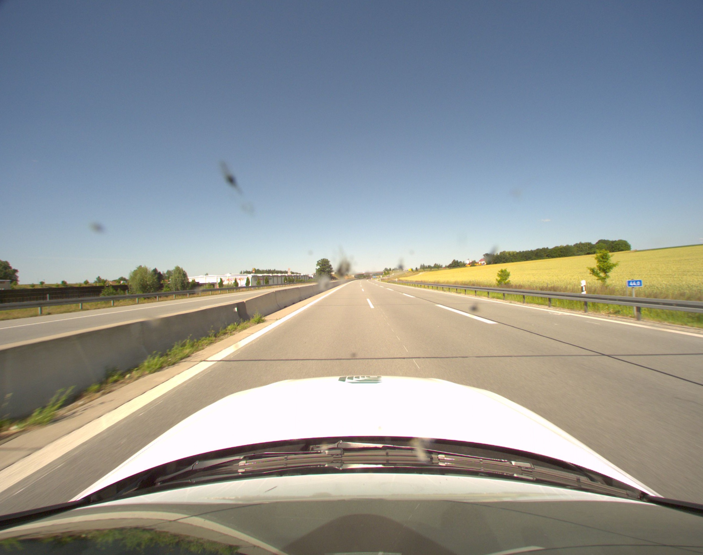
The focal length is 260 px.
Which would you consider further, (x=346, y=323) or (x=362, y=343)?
(x=346, y=323)

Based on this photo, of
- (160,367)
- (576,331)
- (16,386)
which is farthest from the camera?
(576,331)

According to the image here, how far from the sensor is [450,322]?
875 centimetres

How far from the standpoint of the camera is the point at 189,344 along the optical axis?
586 cm

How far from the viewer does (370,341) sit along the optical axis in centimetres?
627

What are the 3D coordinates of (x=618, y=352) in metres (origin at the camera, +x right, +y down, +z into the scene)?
(5.14, 1.48, 5.16)

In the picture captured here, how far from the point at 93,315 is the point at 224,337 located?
11771 mm

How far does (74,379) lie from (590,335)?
404 inches

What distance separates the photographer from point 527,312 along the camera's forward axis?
10.7m

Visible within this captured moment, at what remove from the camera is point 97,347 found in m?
4.13

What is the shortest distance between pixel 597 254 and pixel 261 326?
17290mm

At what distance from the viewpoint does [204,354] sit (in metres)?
5.43

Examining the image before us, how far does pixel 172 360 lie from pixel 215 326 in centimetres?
268

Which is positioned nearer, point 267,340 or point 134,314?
point 267,340

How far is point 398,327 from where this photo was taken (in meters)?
8.02

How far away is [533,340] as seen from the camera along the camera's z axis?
623 centimetres

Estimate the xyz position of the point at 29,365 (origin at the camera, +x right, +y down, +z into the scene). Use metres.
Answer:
(-4.03, 1.09, 3.25)

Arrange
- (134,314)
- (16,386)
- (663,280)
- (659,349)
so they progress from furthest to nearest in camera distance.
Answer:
(663,280) → (134,314) → (659,349) → (16,386)

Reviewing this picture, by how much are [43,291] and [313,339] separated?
87474mm

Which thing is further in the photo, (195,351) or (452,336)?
(452,336)

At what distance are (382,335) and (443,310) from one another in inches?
237

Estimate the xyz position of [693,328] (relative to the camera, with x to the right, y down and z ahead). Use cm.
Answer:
(956, 146, 745)

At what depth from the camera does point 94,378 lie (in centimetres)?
389
